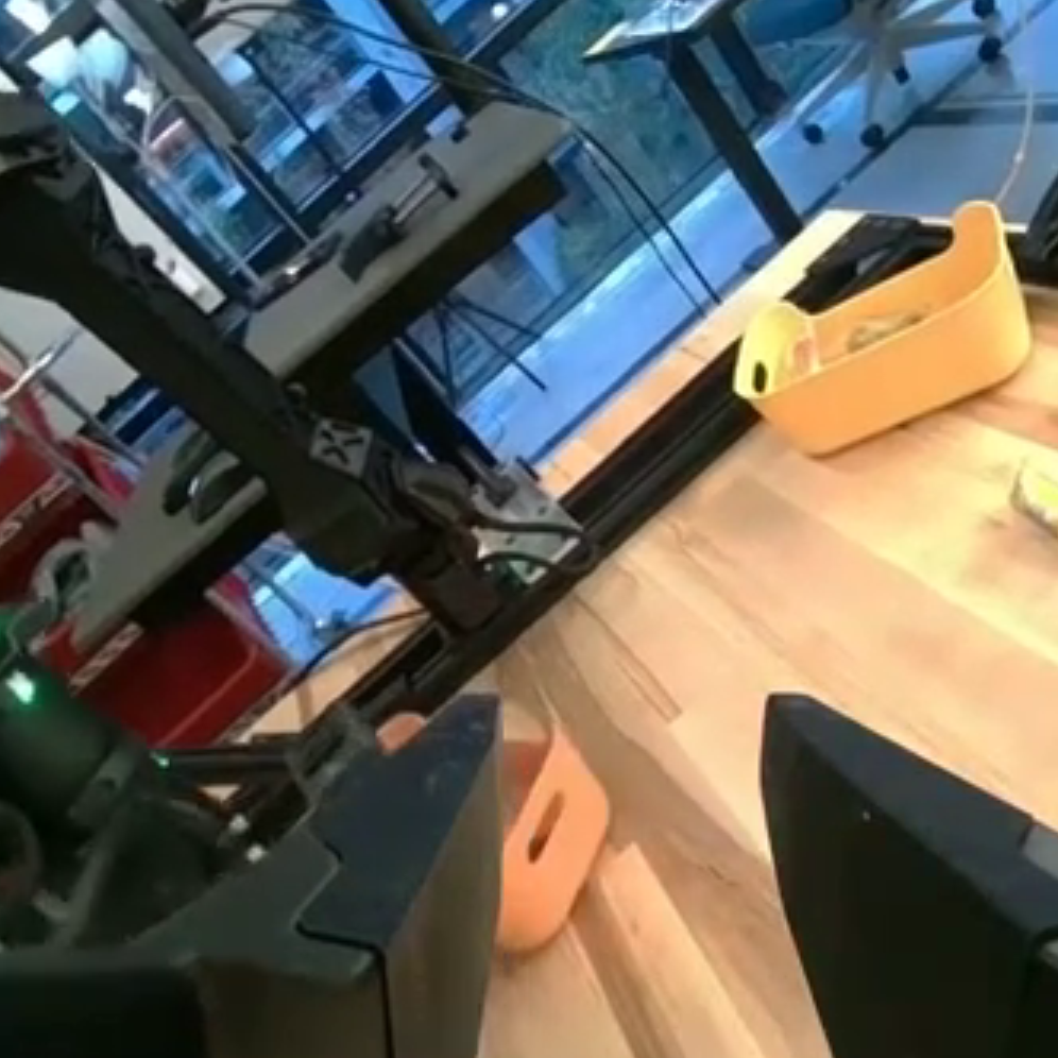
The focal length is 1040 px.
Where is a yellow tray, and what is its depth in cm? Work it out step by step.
Pixel: (852, 368)
Opposite edges: (759, 408), (1014, 276)
Size in the image = sqrt((1014 - 759)^2 + (408 - 276)^2) = 287 px
Actual size: about 14.1 cm
Depth = focal length * actual size / size in the image = 1040 * 14.1 / 287 = 51.1 cm
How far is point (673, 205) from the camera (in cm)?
357.6
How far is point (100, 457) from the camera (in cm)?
230.0
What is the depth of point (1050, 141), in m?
2.506
